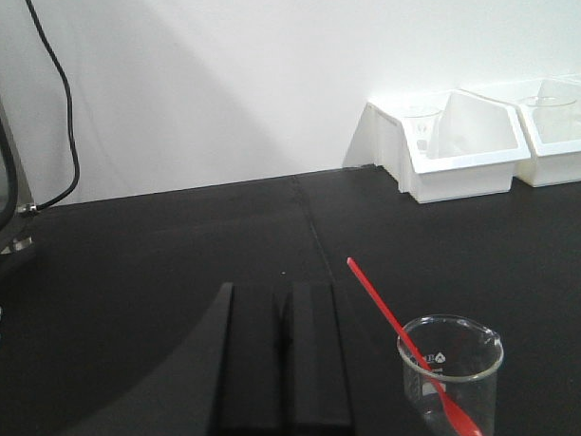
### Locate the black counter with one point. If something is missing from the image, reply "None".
180,236

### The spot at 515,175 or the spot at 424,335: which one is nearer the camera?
spot at 424,335

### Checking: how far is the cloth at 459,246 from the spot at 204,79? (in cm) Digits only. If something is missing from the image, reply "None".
None

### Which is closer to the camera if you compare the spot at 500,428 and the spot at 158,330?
spot at 500,428

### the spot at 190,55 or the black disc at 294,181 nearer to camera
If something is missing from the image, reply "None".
None

